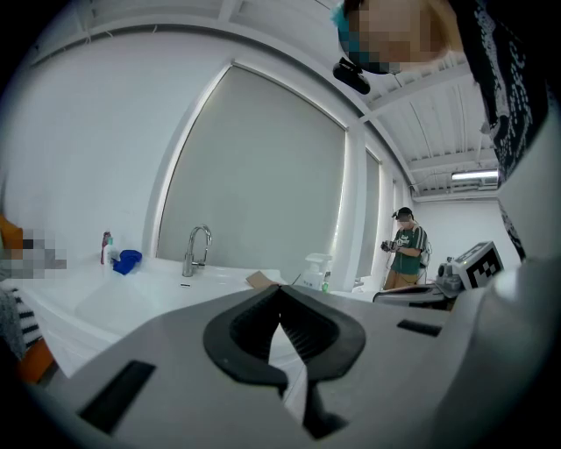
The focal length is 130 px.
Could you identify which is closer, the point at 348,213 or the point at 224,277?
the point at 224,277

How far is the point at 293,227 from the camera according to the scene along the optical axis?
1.126 m

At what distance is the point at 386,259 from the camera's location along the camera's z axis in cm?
180.9

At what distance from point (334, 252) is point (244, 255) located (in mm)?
978

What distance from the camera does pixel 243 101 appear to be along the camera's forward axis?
86.9 cm

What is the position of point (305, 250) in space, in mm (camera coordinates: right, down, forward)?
(238, 263, 1202)

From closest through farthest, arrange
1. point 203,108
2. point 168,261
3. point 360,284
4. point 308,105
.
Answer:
1. point 168,261
2. point 203,108
3. point 308,105
4. point 360,284

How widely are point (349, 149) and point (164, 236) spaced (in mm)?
2065

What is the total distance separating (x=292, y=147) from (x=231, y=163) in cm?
57.9

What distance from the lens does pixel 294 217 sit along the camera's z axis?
112.9 cm

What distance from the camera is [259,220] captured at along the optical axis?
975 mm

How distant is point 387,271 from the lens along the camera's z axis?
193.1 cm

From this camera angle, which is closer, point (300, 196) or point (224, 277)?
point (224, 277)

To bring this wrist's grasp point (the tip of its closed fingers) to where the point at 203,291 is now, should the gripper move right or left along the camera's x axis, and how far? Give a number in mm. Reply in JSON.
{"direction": "left", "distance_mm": 337}

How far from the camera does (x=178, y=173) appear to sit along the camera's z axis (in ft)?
2.275

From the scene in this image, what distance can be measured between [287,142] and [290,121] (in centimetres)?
26.1

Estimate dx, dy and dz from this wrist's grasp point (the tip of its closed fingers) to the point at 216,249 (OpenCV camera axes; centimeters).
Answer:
(-42.9, 13.0, 71.8)

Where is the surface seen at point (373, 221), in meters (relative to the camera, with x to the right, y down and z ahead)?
(1.487, -0.012, 1.838)

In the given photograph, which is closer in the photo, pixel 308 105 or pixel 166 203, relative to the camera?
pixel 166 203

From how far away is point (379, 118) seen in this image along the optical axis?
143.7 cm

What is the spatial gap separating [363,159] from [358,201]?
23.58 inches

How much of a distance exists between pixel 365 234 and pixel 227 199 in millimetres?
1843

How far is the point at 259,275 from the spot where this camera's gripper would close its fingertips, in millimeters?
651

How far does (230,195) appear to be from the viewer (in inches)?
34.14

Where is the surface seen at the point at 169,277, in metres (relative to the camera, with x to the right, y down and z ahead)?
(-0.496, 0.250, 0.468)

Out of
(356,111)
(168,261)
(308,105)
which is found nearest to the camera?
(168,261)

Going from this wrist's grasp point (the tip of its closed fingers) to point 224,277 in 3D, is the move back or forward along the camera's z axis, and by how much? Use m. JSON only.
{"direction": "forward", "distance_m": 0.515}
